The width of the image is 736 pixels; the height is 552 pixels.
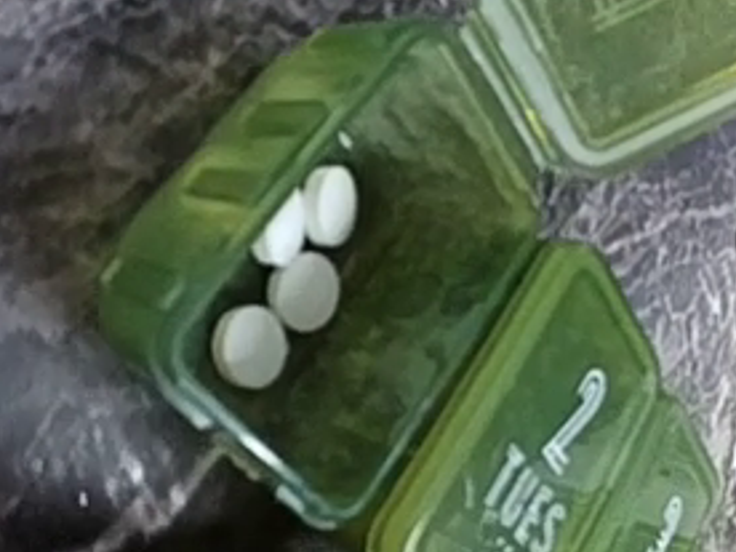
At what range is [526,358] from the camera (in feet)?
0.283

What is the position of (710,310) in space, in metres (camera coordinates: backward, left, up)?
(-0.164, -0.064, -0.007)

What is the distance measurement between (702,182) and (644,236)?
0.022 m

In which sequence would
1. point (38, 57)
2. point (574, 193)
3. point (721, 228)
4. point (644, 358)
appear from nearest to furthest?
1. point (38, 57)
2. point (644, 358)
3. point (574, 193)
4. point (721, 228)

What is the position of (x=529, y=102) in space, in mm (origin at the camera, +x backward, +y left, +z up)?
(-84, -15, 16)

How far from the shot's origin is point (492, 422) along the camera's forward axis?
0.084 m

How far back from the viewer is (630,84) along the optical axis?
0.083m

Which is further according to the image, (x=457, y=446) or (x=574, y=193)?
(x=574, y=193)

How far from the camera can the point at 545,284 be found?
3.48 inches

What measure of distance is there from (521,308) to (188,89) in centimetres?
3.8

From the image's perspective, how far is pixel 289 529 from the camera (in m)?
0.101

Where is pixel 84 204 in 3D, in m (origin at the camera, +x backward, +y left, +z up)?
(-0.080, 0.026, 0.006)

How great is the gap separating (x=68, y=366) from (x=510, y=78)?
0.159ft

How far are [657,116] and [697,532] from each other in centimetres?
6.0

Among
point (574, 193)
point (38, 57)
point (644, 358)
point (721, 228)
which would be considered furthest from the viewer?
point (721, 228)

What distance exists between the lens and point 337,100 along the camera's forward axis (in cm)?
7.5

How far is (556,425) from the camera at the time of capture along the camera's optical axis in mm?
90

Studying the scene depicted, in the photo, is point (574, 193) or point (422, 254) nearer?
point (422, 254)

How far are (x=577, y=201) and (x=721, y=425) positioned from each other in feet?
0.239

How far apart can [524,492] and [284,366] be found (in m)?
0.028

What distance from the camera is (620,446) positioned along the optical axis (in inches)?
3.87

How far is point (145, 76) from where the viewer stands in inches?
3.23
